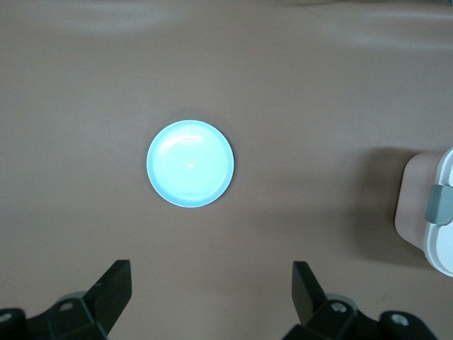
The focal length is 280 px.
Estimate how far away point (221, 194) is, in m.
0.587
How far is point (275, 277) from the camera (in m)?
0.617
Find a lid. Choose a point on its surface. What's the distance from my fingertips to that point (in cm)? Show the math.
Where the fingertips would meet: pixel (211, 276), depth ≈ 16.4 cm
Lid: pixel (437, 244), depth ≈ 45.3 cm
Forward = object depth - fingertip depth = 45.3 - 16.4 = 28.9 cm
Right of the fingertips ≈ 35.8 cm
Down from the fingertips ≈ 5.7 cm
Distance = √(forward² + right² + down²) = √(28.9² + 35.8² + 5.7²) = 46.4 cm
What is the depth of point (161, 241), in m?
0.612
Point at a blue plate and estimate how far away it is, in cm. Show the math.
Pixel: (189, 159)
Edge pixels: (146, 163), (233, 163)
Size in pixels = 233 - 146 = 87 px
Real size ≈ 18.5 cm
Distance from the camera = focal length · real size / size in pixels = 280 · 18.5 / 87 = 59.5 cm
